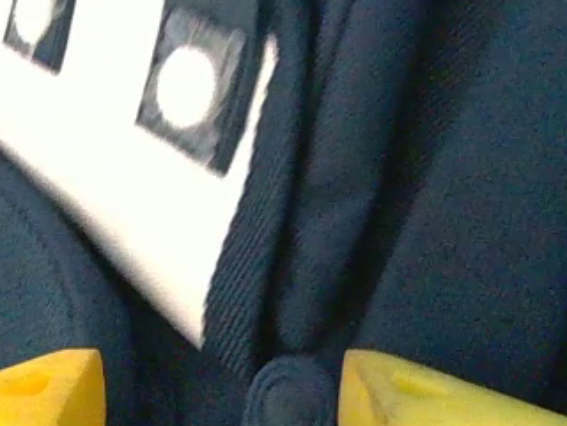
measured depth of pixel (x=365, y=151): 9.2 centimeters
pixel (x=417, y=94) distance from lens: 9.1 centimeters
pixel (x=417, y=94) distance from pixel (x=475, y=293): 2.6 centimeters
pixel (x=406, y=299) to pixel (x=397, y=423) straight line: 1.8 centimeters
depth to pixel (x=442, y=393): 8.2 centimeters
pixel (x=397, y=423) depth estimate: 7.5 centimeters
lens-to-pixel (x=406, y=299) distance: 8.9 centimeters
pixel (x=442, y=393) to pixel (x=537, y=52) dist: 3.9 centimeters
